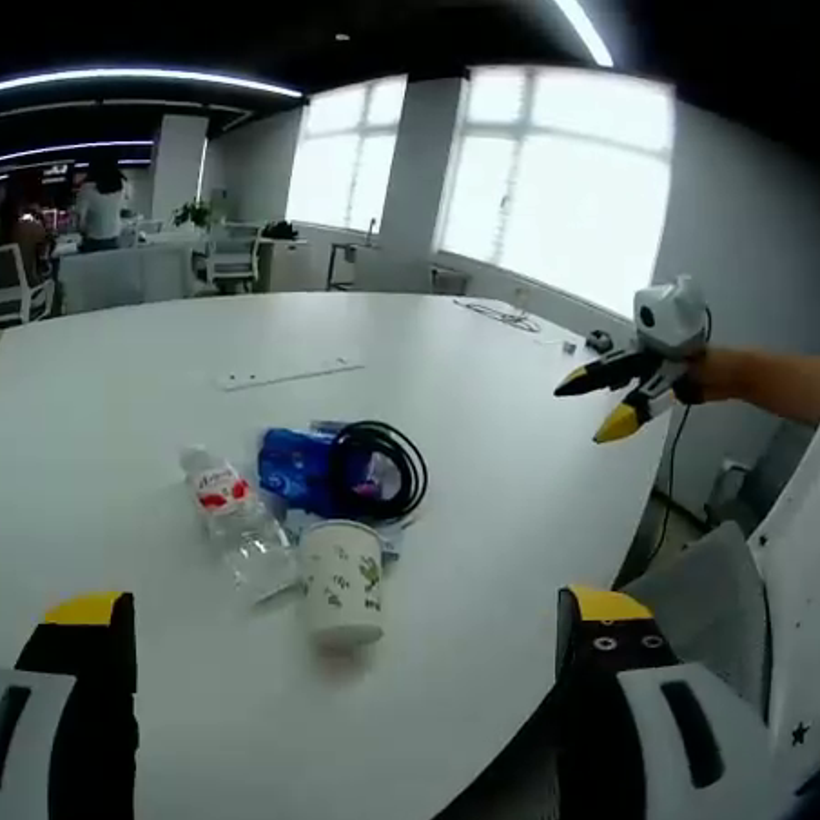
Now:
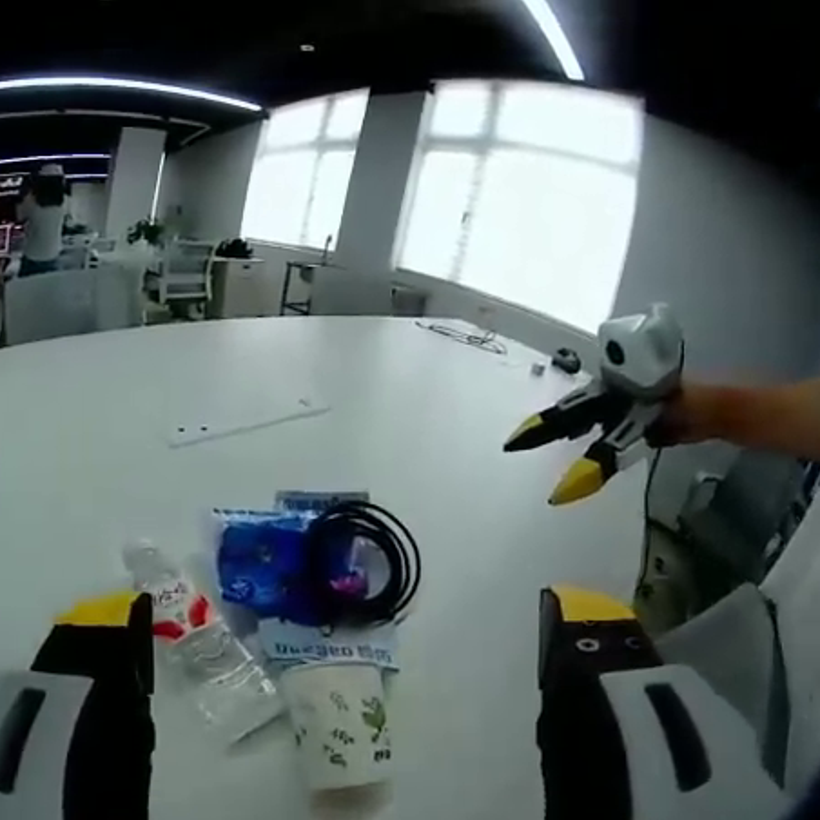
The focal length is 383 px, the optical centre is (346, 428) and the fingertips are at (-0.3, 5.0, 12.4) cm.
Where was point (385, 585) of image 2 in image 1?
[396, 492]
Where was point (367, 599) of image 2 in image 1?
[380, 500]
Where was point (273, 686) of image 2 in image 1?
[293, 554]
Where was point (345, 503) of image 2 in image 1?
[366, 422]
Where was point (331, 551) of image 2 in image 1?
[352, 463]
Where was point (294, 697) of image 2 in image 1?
[308, 551]
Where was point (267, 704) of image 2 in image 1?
[287, 569]
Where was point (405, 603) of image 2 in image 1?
[412, 508]
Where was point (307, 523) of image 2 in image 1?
[334, 439]
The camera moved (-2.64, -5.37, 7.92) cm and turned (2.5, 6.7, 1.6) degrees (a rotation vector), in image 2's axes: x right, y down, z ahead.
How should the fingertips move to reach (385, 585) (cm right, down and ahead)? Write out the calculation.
Same point in image 1: (396, 492)
Lens distortion: too large to triangulate
Depth ≈ 33.2 cm
Right of the camera ≈ 3.6 cm
Down from the camera ≈ 14.5 cm
Offset = (right, down, depth) - fingertips = (3.6, 14.5, 33.2) - (-0.3, 5.0, 12.4) = (3.9, 9.5, 20.8) cm
Between the fingers? no
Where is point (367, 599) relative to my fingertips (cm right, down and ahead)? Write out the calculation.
Same point in image 1: (380, 500)
Lens distortion: too large to triangulate
Depth ≈ 29.9 cm
Right of the camera ≈ 1.7 cm
Down from the camera ≈ 14.4 cm
Offset = (right, down, depth) - fingertips = (1.7, 14.4, 29.9) - (-0.3, 5.0, 12.4) = (2.0, 9.4, 17.5) cm
Between the fingers? no
